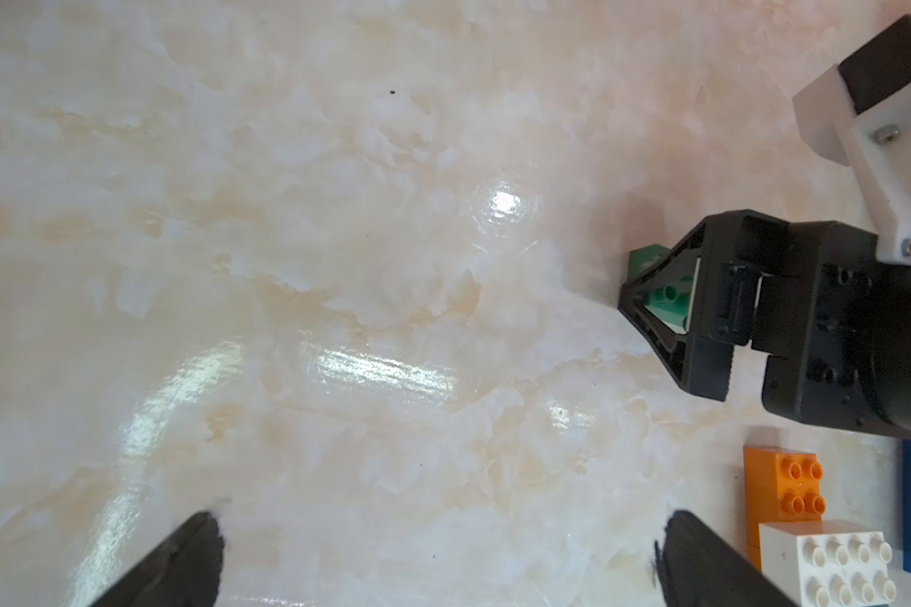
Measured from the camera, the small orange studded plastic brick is 25 cm away.
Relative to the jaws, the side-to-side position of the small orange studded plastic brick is 18 cm to the right.
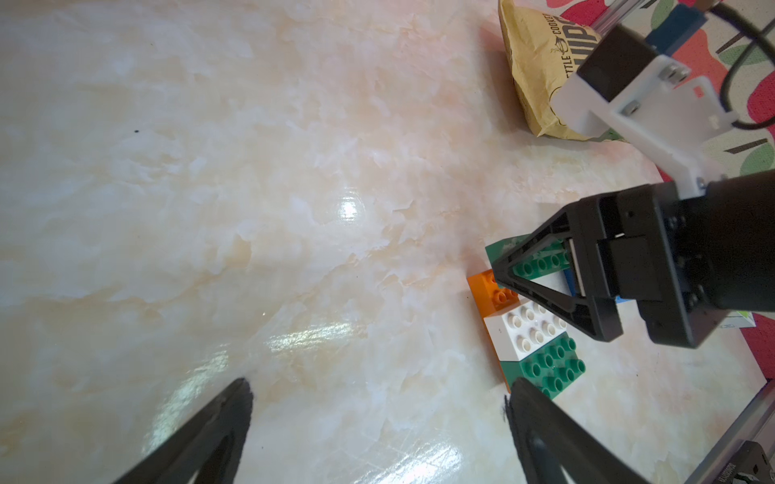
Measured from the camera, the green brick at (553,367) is 20 cm away.
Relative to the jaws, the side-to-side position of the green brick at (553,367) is 12 cm to the right.
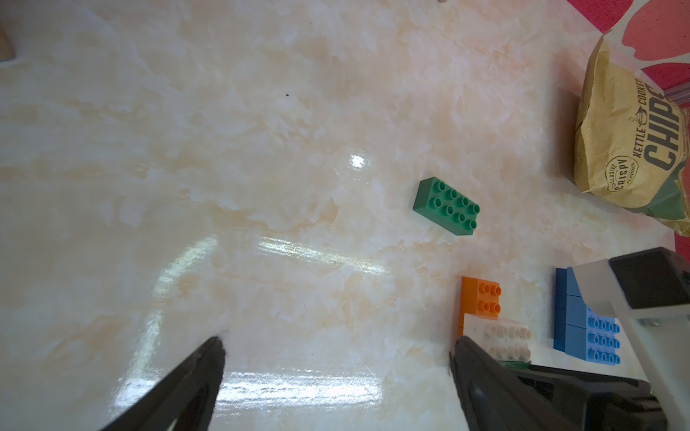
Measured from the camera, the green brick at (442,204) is 23 cm away.
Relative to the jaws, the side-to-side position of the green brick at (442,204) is 10 cm to the right.
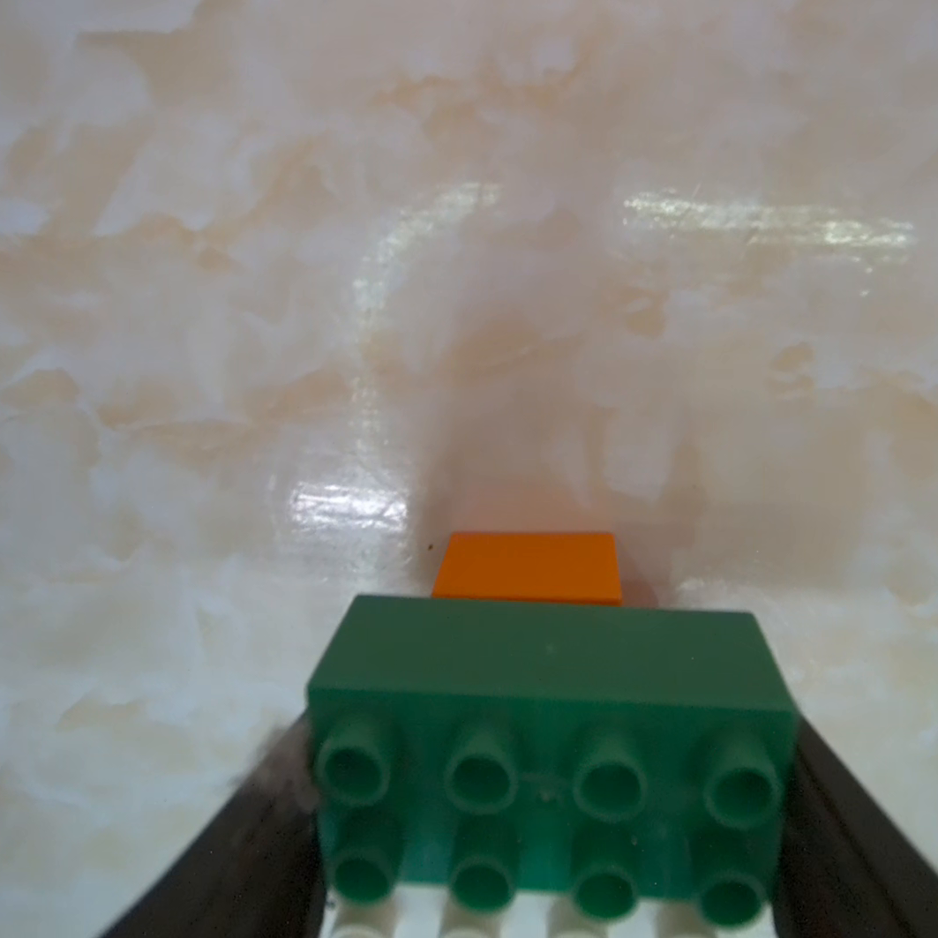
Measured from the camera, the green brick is 7 cm away.
